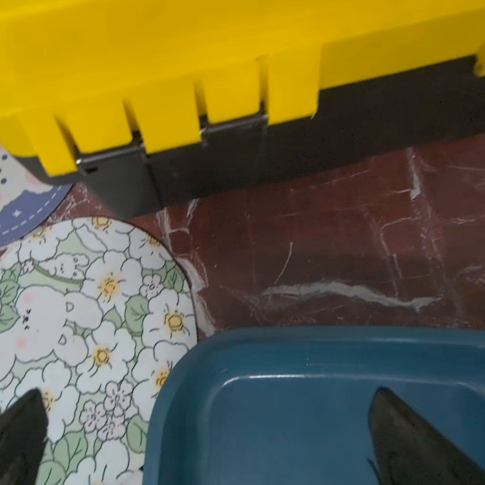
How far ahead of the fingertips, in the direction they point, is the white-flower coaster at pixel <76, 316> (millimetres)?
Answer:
127
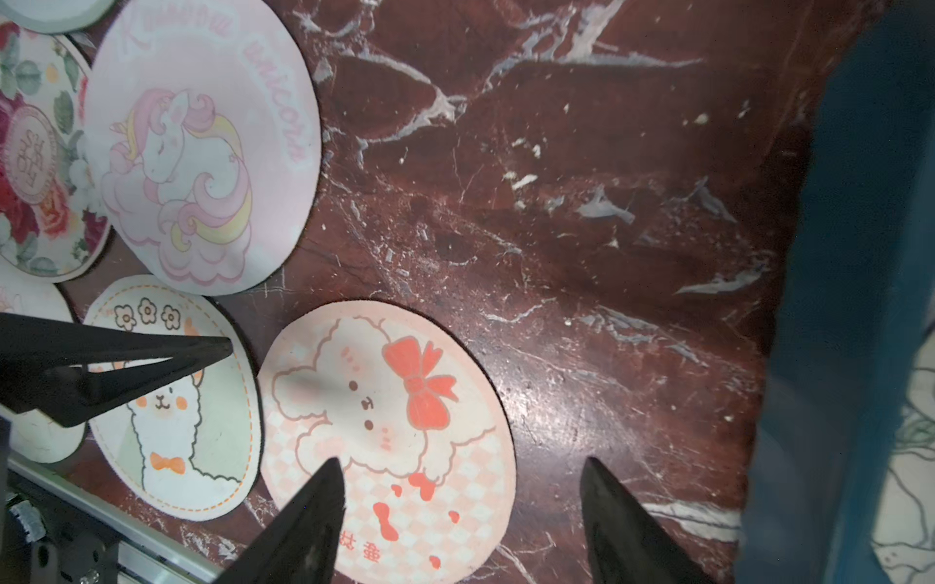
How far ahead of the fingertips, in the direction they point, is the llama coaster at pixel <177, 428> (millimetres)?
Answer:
110
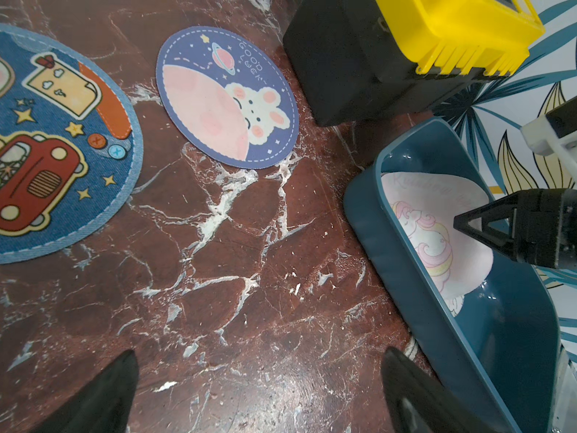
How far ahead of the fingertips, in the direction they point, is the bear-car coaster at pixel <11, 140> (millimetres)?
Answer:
124
